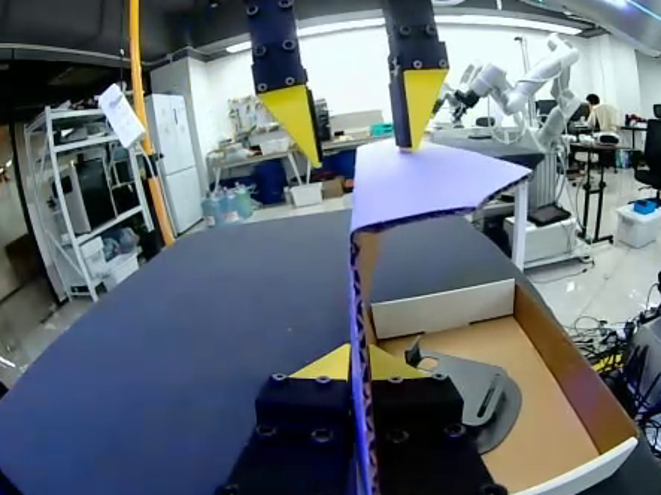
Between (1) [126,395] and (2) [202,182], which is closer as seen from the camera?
(1) [126,395]

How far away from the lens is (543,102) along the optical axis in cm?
166.0

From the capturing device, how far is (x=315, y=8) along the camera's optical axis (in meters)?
3.635

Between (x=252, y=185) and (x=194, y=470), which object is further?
(x=252, y=185)

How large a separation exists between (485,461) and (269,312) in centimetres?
27.8

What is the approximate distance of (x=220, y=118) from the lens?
4.791m

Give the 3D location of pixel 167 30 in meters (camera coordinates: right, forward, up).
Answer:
(-2.754, 3.704, 3.426)

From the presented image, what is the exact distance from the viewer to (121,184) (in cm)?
304.3

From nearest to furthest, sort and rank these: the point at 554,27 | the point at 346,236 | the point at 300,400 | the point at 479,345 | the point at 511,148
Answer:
the point at 300,400
the point at 479,345
the point at 346,236
the point at 511,148
the point at 554,27

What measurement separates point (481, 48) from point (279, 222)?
5.086 meters

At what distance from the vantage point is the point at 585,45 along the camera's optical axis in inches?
135.36

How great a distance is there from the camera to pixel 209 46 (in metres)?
4.042

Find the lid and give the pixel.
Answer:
[425, 178]

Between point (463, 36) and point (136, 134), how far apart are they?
197.63 inches

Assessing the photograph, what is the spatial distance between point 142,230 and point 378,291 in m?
3.619

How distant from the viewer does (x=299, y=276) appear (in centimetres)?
43.4

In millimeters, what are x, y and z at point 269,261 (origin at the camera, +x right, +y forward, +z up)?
(-99, 503, -23)

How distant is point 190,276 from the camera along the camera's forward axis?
0.505 m
